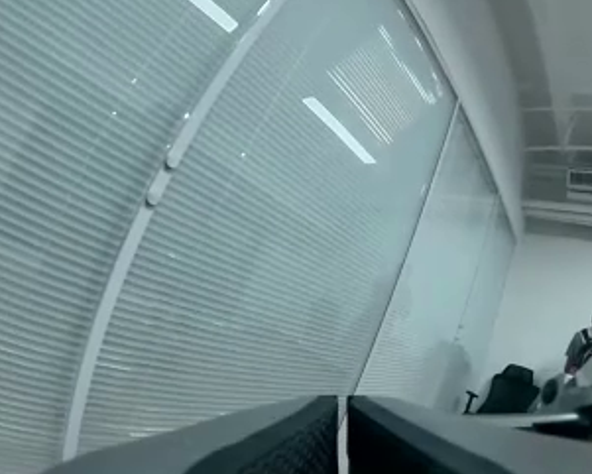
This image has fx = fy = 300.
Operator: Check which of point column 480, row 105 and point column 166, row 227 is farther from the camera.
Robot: point column 480, row 105
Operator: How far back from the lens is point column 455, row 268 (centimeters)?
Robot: 192.6
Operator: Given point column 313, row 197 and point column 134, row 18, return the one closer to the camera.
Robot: point column 134, row 18
